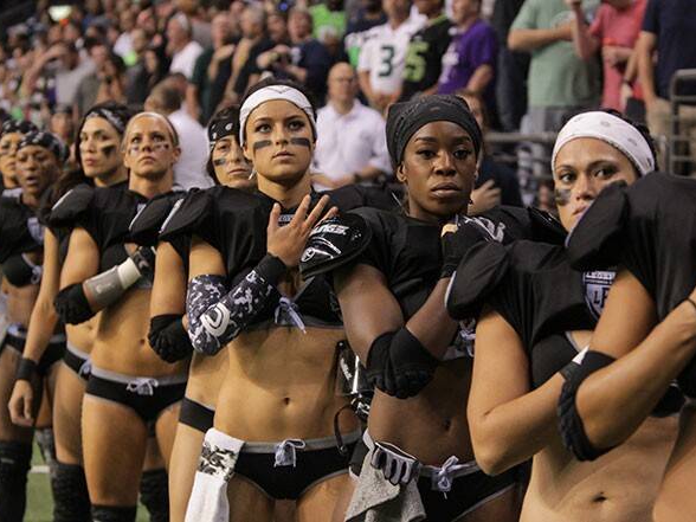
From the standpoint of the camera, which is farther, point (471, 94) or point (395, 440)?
point (471, 94)

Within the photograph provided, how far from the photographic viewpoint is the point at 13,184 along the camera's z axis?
8279mm

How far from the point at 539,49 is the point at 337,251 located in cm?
619

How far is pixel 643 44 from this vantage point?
8.64 metres

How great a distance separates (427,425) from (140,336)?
7.32 ft

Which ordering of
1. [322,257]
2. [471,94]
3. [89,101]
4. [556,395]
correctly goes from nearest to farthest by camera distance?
[556,395] → [322,257] → [471,94] → [89,101]

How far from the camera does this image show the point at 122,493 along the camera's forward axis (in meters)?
6.07

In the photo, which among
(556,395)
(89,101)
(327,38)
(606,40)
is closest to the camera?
(556,395)

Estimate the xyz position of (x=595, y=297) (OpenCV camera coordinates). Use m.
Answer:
(0.53, 0.08, 3.28)

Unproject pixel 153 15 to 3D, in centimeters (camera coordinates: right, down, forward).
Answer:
(-221, -278, 1753)

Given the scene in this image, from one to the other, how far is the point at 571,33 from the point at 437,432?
5996 millimetres

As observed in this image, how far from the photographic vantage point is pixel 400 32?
1096 centimetres

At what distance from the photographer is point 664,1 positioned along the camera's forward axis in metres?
8.52

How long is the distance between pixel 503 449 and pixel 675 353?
56 cm

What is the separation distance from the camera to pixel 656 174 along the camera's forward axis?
2.91m

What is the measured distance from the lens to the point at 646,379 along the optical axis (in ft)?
8.90

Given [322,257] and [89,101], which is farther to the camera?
[89,101]

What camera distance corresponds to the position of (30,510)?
844cm

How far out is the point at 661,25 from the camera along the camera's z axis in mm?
8557

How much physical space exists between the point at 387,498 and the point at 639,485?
905 millimetres

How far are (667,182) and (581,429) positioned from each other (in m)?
0.48

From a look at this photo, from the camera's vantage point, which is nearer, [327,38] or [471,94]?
[471,94]

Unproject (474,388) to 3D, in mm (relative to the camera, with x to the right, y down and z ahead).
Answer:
(265, 269, 3254)
